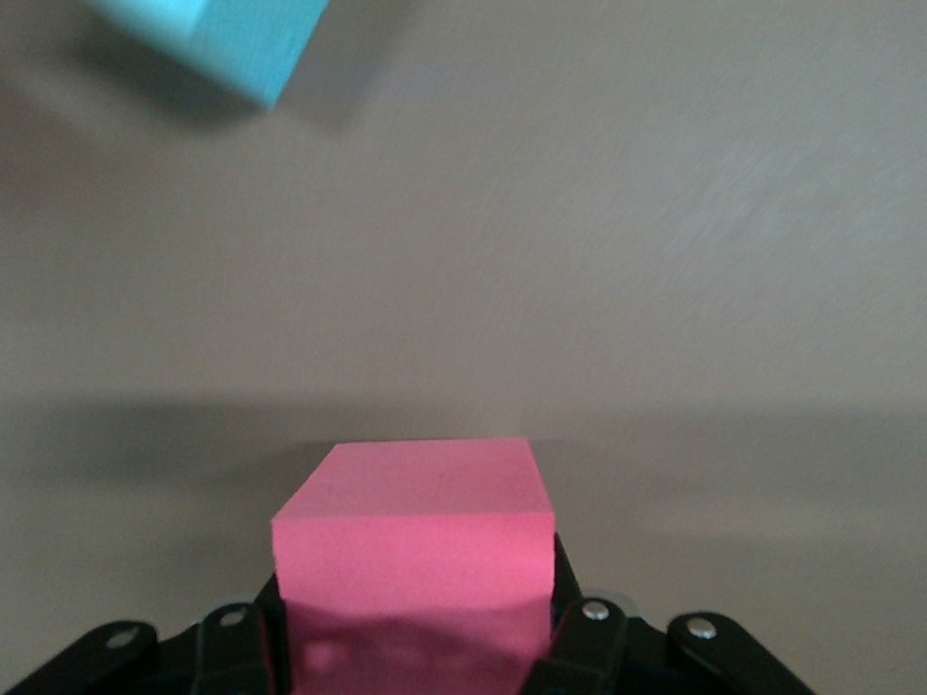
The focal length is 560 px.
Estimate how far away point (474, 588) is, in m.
0.122
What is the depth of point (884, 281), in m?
0.197
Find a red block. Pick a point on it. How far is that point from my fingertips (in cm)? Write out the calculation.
Where the fingertips would meet: pixel (430, 553), depth ≈ 16.4 cm
Red block: pixel (413, 546), depth ≈ 12.1 cm
Ahead = object depth − fingertip depth = 12.1 − 16.4 = -4.3 cm
Right of the fingertips ≈ -0.1 cm
Down from the fingertips ≈ -1.7 cm
Total distance = √(ahead² + right² + down²) = √((-4.3)² + (-0.1)² + (-1.7)²) = 4.6 cm
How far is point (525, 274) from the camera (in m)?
0.202
